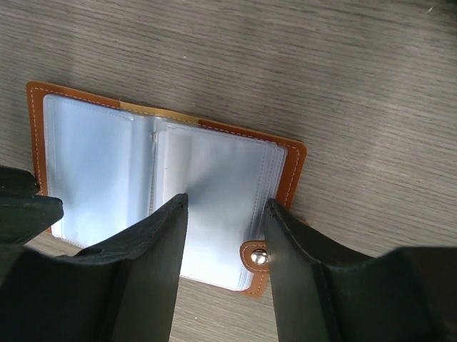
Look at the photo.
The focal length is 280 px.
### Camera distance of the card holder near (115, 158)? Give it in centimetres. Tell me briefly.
Relative to the camera, the card holder near (115, 158) sits at a depth of 15.4 centimeters.

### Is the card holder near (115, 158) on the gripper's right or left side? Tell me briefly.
Measured against the claw, the card holder near (115, 158) lies left.

